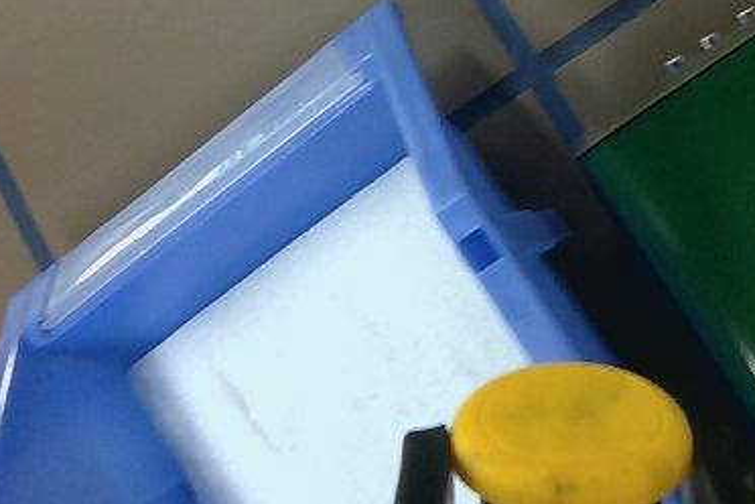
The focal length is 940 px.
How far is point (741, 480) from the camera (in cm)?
13.6
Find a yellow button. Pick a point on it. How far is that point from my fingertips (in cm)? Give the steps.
Where the fingertips would meet: pixel (565, 487), depth ≈ 16.0 cm
Yellow button: pixel (571, 446), depth ≈ 14.4 cm
Forward = object depth - fingertip depth = 14.4 - 16.0 = -1.6 cm
Right of the fingertips ≈ 0.0 cm
Down from the fingertips ≈ -1.2 cm
Total distance = √(forward² + right² + down²) = √((-1.6)² + 0.0² + (-1.2)²) = 2.0 cm
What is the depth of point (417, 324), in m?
0.365
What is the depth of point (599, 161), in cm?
31.6
